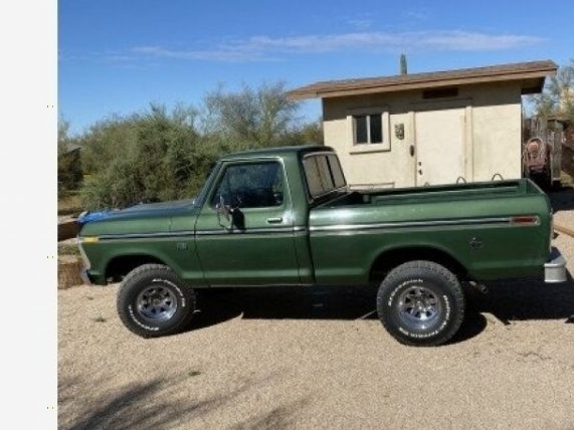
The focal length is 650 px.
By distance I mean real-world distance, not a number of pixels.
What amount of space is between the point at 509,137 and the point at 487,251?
24.1 ft

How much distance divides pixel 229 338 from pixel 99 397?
1.57 metres

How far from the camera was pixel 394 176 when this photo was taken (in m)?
12.8

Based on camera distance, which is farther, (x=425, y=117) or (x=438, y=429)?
(x=425, y=117)

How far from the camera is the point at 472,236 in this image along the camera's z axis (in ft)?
17.8

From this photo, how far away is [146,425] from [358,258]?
2.38 m

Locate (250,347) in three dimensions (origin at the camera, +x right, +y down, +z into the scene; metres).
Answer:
(-0.33, 1.21, 5.94)

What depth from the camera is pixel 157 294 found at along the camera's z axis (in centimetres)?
656

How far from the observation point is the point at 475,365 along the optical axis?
5.05 m

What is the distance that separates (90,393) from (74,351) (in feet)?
4.06

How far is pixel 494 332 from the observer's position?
19.1 feet

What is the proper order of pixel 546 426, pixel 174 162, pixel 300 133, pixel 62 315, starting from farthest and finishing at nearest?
1. pixel 300 133
2. pixel 174 162
3. pixel 62 315
4. pixel 546 426

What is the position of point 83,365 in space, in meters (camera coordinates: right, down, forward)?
(-1.78, 1.33, 5.77)

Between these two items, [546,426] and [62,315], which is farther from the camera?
[62,315]

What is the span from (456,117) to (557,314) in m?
6.85

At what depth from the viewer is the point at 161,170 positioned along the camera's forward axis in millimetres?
15840

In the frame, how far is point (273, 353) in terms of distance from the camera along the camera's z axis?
5.72 meters

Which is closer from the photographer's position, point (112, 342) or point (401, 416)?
point (401, 416)

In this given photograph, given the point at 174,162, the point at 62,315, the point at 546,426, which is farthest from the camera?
the point at 174,162

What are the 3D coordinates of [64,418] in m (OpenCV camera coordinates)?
(-1.57, 1.44, 4.62)

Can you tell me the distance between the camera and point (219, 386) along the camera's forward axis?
499cm

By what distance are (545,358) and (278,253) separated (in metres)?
2.48

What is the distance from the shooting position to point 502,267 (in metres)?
5.40
